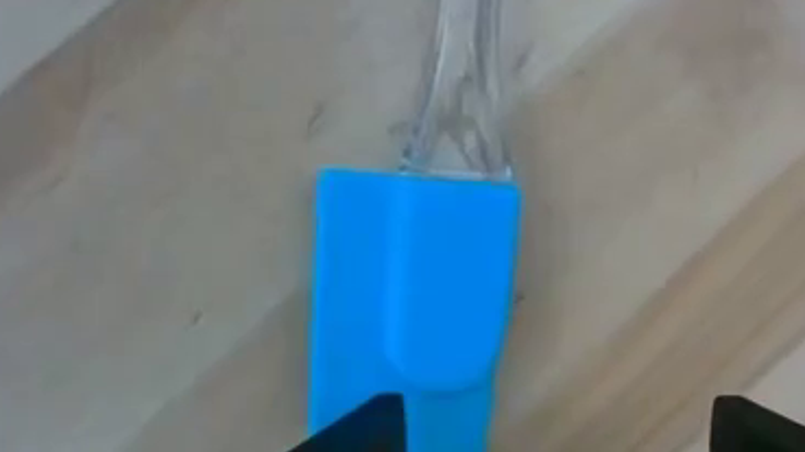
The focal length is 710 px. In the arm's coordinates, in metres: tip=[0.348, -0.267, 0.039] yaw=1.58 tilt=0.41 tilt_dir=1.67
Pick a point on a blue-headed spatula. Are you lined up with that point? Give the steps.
Blue-headed spatula: at (413, 328)
Going straight down, the gripper lands at: (510, 377)
Gap right in the picture ≈ -0.020 m
Gap up in the picture ≈ 0.015 m
Picture right, in the arm's axes = (cos(yaw), sin(yaw)) = (cos(1.58), sin(1.58)) = (-0.009, 1.000)
Picture up, in the arm's axes = (-sin(yaw), cos(yaw)) = (-1.000, -0.009)
Move = gap right × picture right + gap up × picture up = -0.020 × (-0.009, 1.000) + 0.015 × (-1.000, -0.009) = (-0.015, -0.020) m
New position = tip + move = (0.348, -0.267) + (-0.015, -0.020) = (0.333, -0.287) m
Distance to move = √((-0.015)² + (-0.020)²) = 0.025 m
Lined up (within 0.02 m)? 0.025 ≥ 0.02, so no
